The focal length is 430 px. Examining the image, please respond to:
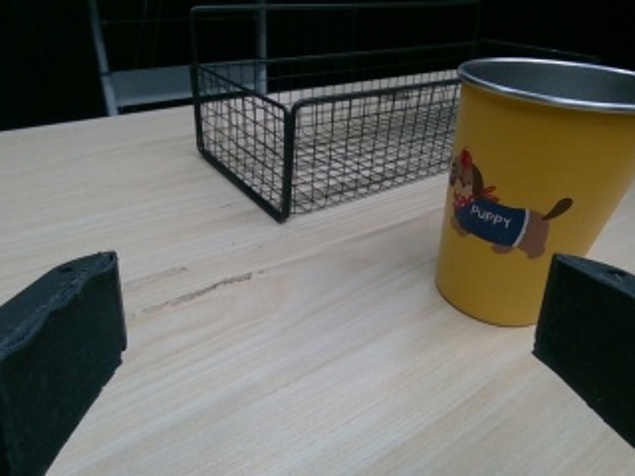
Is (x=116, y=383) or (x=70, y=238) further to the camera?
(x=70, y=238)

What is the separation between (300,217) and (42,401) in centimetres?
24.9

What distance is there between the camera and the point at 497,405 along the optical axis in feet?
0.595

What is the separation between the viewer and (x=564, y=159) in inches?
6.40

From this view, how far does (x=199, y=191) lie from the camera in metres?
0.329

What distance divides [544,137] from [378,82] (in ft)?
1.752

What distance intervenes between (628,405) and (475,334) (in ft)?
0.482

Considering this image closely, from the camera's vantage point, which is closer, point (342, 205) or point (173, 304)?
point (173, 304)

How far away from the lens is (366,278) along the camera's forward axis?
0.249 m

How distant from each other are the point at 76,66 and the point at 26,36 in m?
0.194

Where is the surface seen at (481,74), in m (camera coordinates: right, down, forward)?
(0.078, -0.079, 0.212)

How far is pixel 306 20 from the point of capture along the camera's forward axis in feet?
7.163

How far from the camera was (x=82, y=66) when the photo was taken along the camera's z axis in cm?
173.7

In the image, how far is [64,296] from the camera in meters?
0.064

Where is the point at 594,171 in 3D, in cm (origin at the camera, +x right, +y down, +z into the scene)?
(10.2, -2.5, 16.4)

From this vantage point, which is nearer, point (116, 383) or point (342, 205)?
point (116, 383)

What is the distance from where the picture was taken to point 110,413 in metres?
0.166
